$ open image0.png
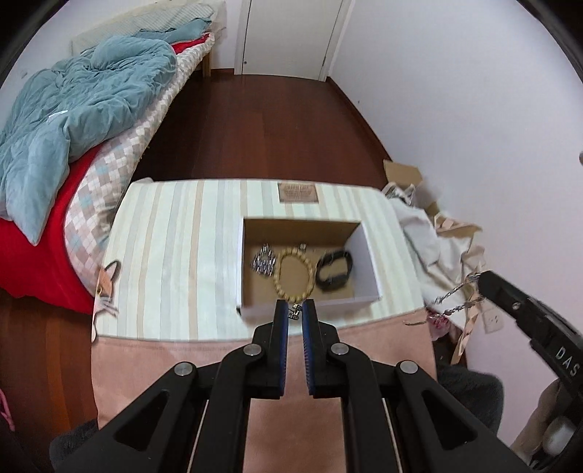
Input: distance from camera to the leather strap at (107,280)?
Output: 269 mm
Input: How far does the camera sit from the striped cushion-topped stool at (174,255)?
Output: 317 mm
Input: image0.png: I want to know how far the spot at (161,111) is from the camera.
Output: 566 mm
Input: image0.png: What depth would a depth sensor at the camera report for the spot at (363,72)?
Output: 1254 mm
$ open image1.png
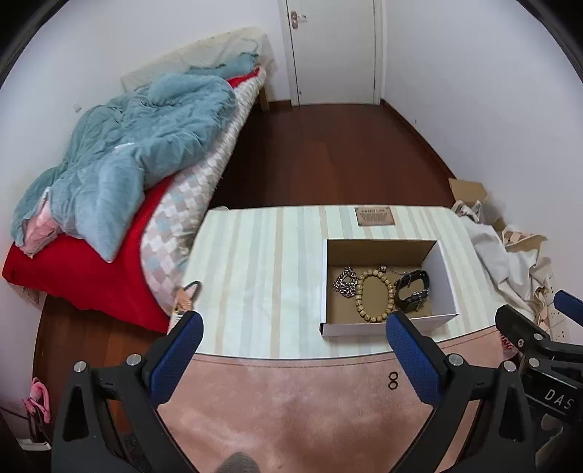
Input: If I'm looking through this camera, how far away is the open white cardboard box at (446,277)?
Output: 255 mm
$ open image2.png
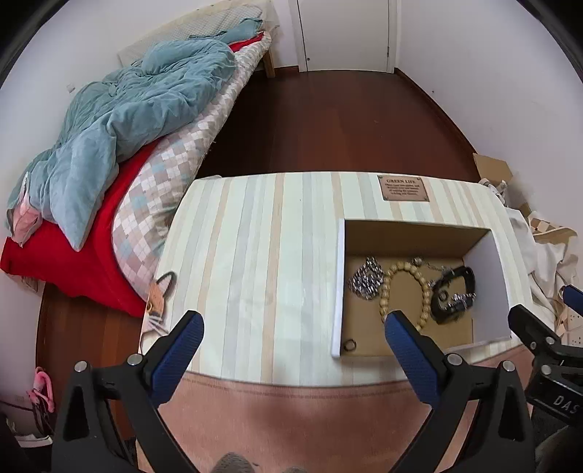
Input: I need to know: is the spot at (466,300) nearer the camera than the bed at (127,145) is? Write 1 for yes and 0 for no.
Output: 1
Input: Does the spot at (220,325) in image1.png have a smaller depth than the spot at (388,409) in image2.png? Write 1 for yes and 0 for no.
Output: 0
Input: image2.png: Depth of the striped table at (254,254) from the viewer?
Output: 274 mm
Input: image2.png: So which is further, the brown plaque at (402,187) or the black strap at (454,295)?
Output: The brown plaque
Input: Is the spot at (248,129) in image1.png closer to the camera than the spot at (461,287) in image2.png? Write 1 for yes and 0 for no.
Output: 0
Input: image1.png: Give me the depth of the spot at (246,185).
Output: 1214 mm
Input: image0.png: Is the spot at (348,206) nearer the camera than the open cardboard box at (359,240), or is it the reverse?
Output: The open cardboard box at (359,240)
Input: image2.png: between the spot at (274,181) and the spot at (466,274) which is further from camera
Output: The spot at (274,181)
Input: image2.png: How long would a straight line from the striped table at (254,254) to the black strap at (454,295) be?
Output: 252 mm
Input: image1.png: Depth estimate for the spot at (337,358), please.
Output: 277 mm
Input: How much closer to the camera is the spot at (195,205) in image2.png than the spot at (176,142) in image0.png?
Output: 715 mm
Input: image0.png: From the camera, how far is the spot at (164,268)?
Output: 304 mm
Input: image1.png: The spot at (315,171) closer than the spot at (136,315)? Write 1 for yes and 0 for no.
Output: 0
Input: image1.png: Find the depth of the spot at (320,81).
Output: 1748 mm
